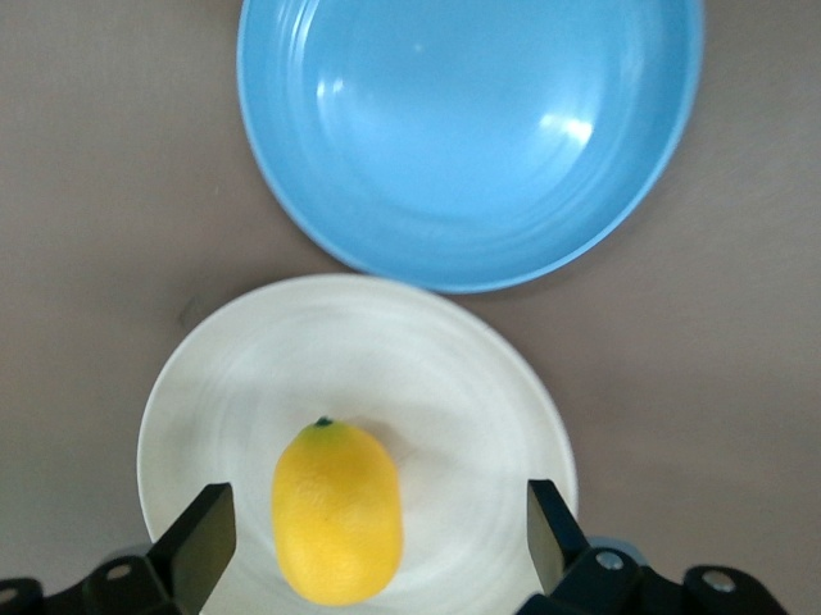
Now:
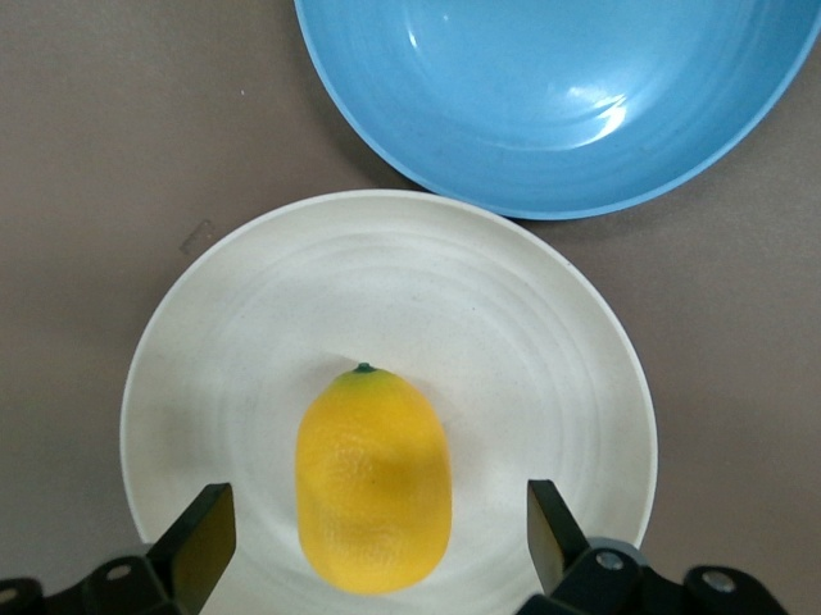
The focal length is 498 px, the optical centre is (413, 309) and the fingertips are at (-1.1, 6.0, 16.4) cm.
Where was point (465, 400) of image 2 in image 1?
[419, 437]
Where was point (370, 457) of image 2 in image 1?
[325, 498]
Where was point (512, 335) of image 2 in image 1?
[454, 381]
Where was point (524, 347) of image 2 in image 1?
[465, 391]
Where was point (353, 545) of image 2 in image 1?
[315, 567]
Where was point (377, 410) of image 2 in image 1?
[331, 459]
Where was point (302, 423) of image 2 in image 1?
[277, 465]
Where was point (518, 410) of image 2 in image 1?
[465, 444]
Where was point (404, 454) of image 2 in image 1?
[354, 493]
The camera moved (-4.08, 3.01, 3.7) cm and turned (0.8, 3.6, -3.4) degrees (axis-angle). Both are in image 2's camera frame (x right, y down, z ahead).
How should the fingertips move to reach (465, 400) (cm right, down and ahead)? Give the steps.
In image 1: (419, 437)
Lens distortion: small
With the camera's turn undone = (419, 437) rotated by (-0.8, -3.6, 3.4) degrees = (380, 444)
Parallax in x = 380 − 465 = -85 px
Pixels from centre = 380 − 413 = -33 px
Depth = (focal length × move right − pixels from centre × move ahead) ÷ parallax = (498 × (-4.08) − (-33) × 3.7) ÷ (-85) = (-2031.84 − (-122.1)) ÷ (-85) = -1909.74 ÷ (-85) = 22.5 cm
Right of the camera = (x − centre x) × depth ÷ focal length = (465 − 413) × 22.5 ÷ 498 = 2.3 cm
Down from the camera = (y − centre y) × depth ÷ focal length = (400 − 309) × 22.5 ÷ 498 = 4.1 cm
Offset = (right, down, depth) − fingertips = (2.3, 4.1, 22.5) − (-1.1, 6.0, 16.4) = (3.4, -1.9, 6.1) cm
Between the fingers? no
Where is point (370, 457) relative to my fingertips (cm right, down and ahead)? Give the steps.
In image 1: (325, 498)
Lens distortion: small
With the camera's turn undone = (325, 498) rotated by (-0.8, -3.6, 3.4) degrees = (280, 502)
Parallax in x = 280 − 370 = -90 px
Pixels from centre = 280 − 413 = -133 px
Depth = (focal length × move right − pixels from centre × move ahead) ÷ parallax = (498 × (-4.08) − (-133) × 3.7) ÷ (-90) = (-2031.84 − (-492.1)) ÷ (-90) = -1539.74 ÷ (-90) = 17.1 cm
Right of the camera = (x − centre x) × depth ÷ focal length = (370 − 413) × 17.1 ÷ 498 = -1.5 cm
Down from the camera = (y − centre y) × depth ÷ focal length = (457 − 309) × 17.1 ÷ 498 = 5.1 cm
Offset = (right, down, depth) − fingertips = (-1.5, 5.1, 17.1) − (-1.1, 6.0, 16.4) = (-0.4, -0.9, 0.7) cm
Between the fingers? maybe
